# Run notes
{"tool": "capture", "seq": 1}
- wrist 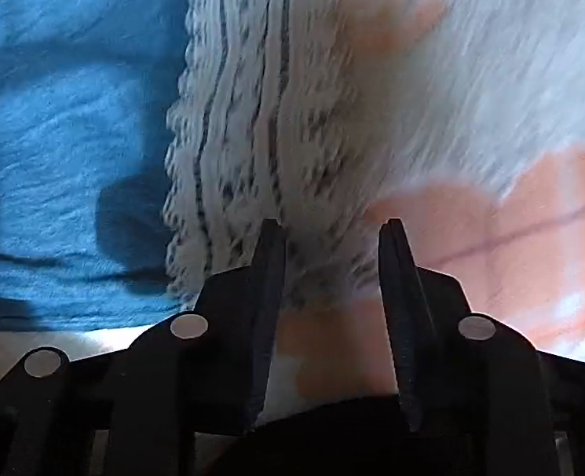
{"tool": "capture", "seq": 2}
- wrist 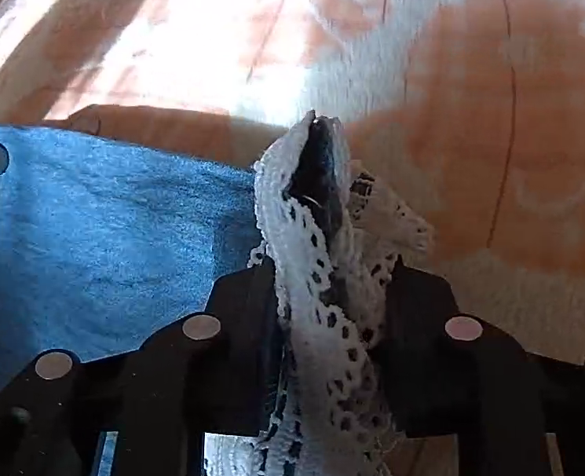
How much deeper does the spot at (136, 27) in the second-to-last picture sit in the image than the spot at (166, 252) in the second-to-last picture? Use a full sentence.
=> The spot at (136, 27) in the second-to-last picture sits deeper in the scene than the spot at (166, 252) in the second-to-last picture, by 5.5 cm.
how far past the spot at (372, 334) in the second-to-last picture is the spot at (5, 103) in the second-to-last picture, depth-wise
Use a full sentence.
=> The front-to-back separation from the spot at (372, 334) in the second-to-last picture back to the spot at (5, 103) in the second-to-last picture is 8.1 cm.
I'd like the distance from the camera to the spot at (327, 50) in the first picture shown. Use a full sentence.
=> The picture puts the spot at (327, 50) in the first picture shown at a depth of 18.2 cm.
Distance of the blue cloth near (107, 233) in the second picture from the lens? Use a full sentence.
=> Relative to the camera, the blue cloth near (107, 233) in the second picture sits at a depth of 21.4 cm.
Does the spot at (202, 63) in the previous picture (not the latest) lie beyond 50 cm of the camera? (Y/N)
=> N
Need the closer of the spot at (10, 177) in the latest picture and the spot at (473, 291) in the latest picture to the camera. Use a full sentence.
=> Between the spot at (473, 291) in the latest picture and the spot at (10, 177) in the latest picture, the nearer to the camera turns out to be the spot at (473, 291) in the latest picture.
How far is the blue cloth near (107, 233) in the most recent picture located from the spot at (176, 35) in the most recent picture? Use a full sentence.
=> The distance from the blue cloth near (107, 233) in the most recent picture to the spot at (176, 35) in the most recent picture is 18.7 cm.
